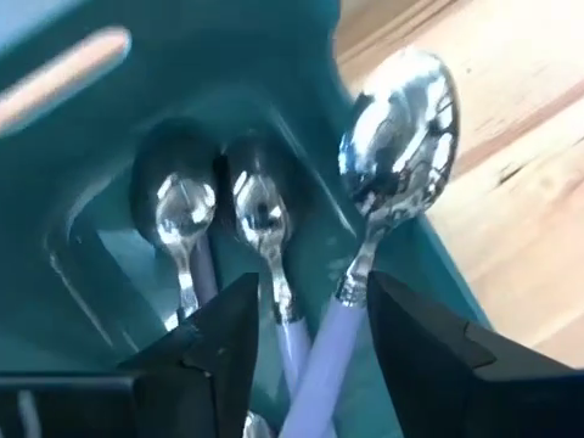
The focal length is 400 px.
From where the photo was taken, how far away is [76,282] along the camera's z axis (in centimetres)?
15.7

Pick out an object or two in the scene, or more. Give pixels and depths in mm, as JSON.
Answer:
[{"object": "purple-handled spoons", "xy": [376, 183], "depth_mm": 114}]

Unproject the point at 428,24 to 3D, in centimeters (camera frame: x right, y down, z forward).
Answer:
(5.8, -8.3, 16.9)

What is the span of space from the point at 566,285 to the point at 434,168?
0.408 ft

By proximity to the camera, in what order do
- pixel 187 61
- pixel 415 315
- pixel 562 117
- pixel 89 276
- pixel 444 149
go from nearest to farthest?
pixel 415 315
pixel 444 149
pixel 187 61
pixel 89 276
pixel 562 117

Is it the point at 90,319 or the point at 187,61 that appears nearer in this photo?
the point at 187,61

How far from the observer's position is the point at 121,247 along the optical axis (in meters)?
0.16

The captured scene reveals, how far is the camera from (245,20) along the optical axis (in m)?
0.11

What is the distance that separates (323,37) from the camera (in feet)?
0.35

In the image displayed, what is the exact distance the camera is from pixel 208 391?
0.05 m

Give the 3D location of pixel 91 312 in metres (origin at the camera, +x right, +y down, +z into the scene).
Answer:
(-0.083, 0.038, 0.159)

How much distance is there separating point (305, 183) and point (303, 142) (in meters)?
0.02

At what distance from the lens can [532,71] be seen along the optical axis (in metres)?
0.17

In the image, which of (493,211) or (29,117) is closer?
(29,117)

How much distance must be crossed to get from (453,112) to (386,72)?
0.071 ft

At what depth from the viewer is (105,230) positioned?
15.8 cm

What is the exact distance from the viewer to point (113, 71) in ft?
0.38

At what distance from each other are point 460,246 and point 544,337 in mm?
61
